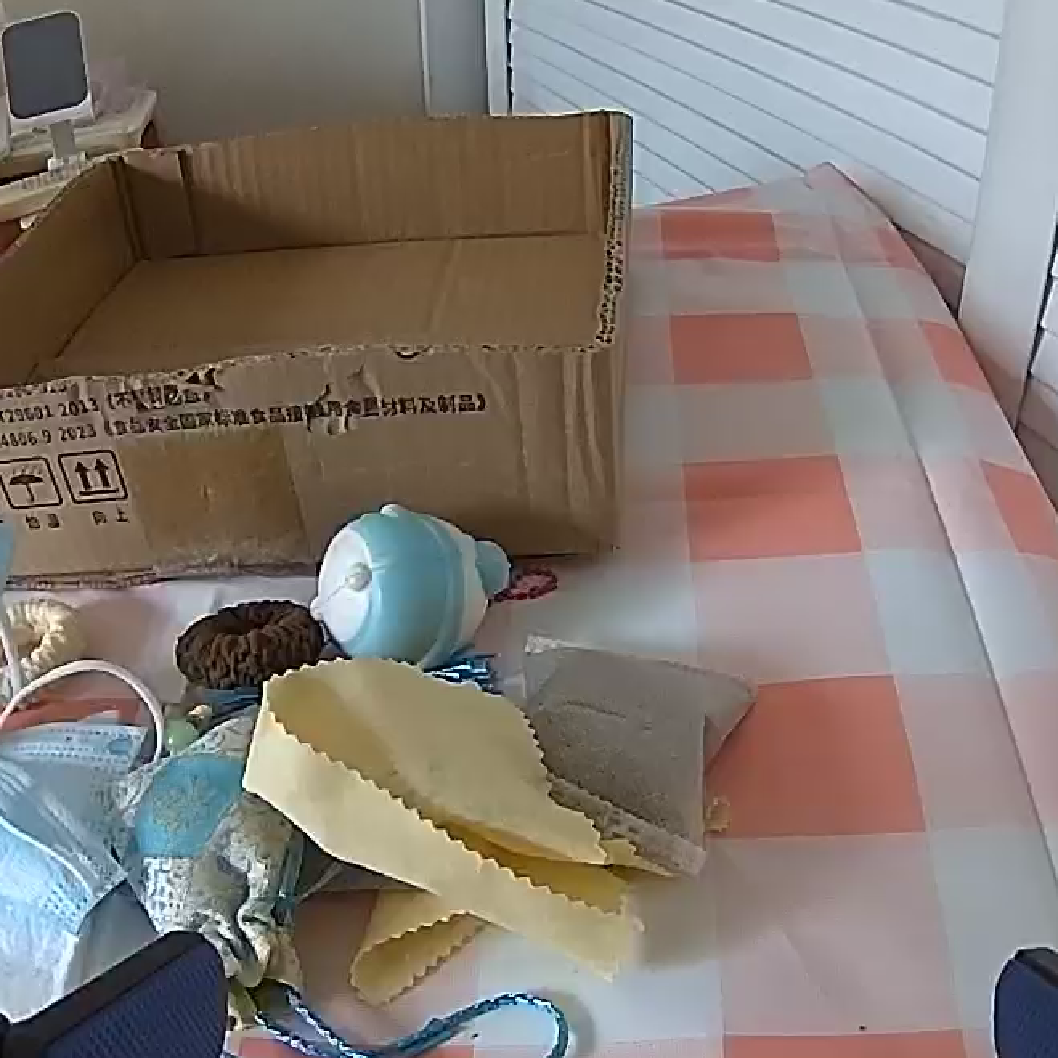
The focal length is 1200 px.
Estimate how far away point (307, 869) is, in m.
0.26
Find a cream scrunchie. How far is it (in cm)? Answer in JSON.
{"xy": [44, 626], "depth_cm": 34.6}
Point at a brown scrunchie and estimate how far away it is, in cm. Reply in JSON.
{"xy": [249, 641], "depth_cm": 31.4}
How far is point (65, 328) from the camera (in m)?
0.47
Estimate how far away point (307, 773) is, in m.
0.25
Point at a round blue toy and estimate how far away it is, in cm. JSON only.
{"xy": [410, 583], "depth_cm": 31.3}
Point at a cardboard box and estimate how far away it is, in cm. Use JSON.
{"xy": [195, 439], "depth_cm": 33.2}
